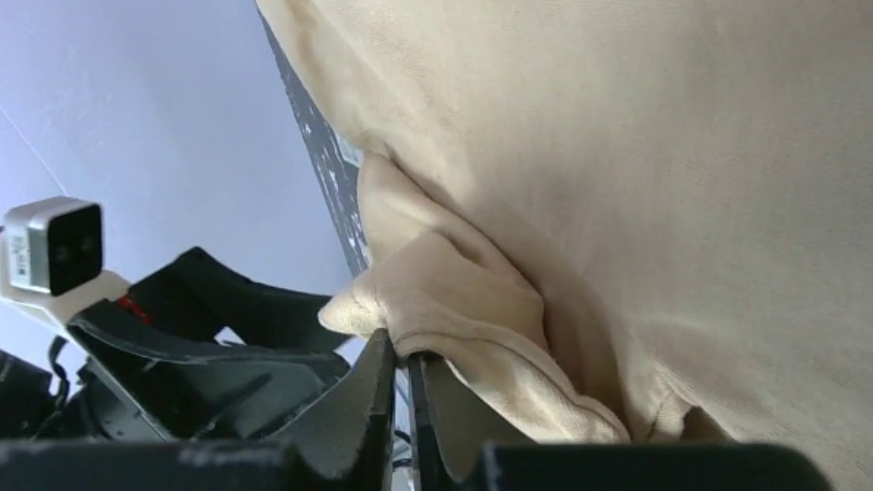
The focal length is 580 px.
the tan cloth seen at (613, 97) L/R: right
